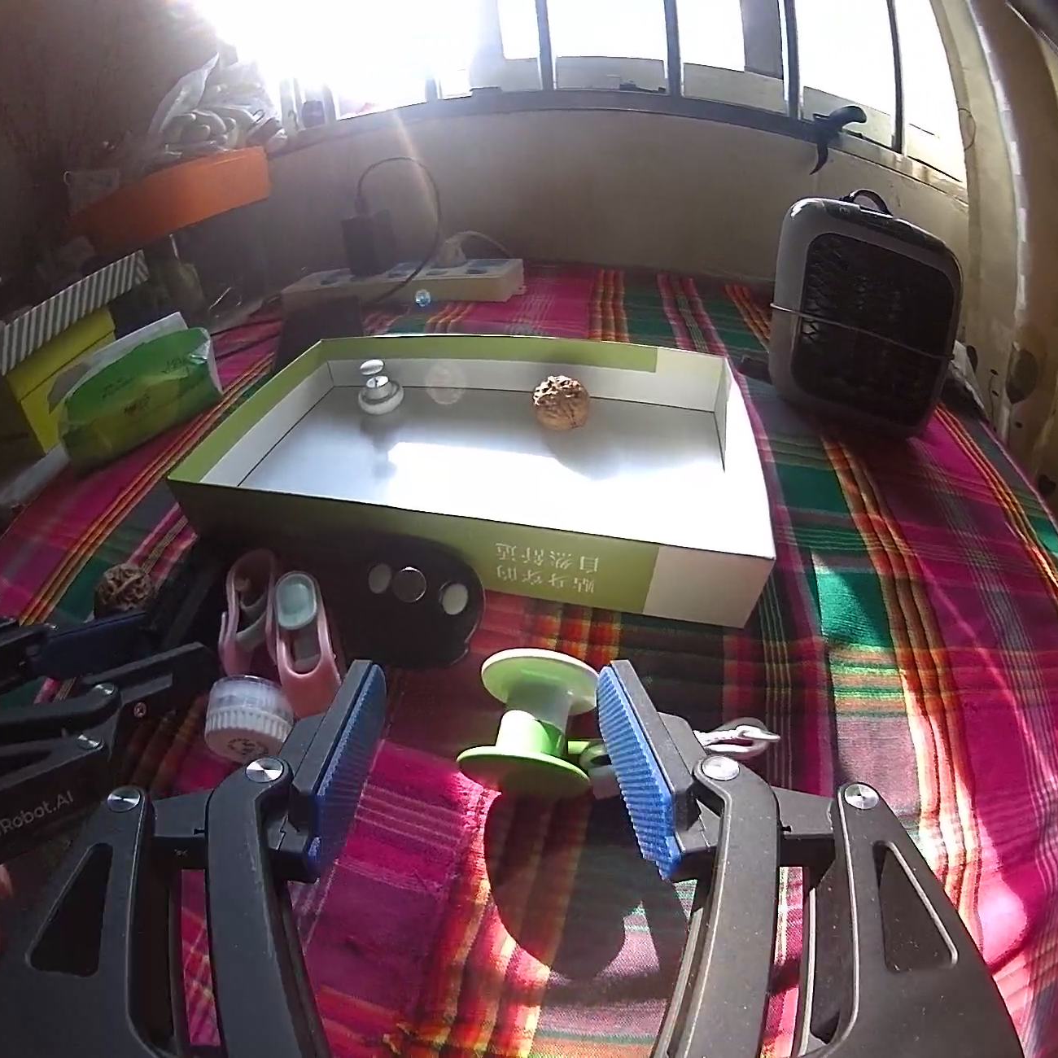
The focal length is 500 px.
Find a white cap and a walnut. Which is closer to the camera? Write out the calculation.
White cap: pixel (247, 718), depth ~ 12.0 cm
Walnut: pixel (560, 398), depth ~ 22.6 cm
Comparison: 12.0 < 22.6
Closer: white cap
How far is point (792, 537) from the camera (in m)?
0.18
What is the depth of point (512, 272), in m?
0.41
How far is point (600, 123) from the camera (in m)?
0.38
